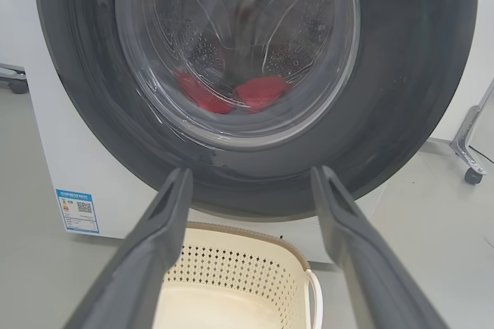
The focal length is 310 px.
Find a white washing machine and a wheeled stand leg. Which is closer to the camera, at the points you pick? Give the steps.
White washing machine: at (244, 36), depth ~ 42.9 cm
Wheeled stand leg: at (474, 172), depth ~ 95.6 cm
Compare the depths: 42.9 < 95.6
Closer to the camera: white washing machine
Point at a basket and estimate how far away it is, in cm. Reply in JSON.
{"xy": [233, 303], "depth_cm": 50.2}
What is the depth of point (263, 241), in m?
0.47
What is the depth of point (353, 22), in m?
0.37
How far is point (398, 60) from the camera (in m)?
0.35
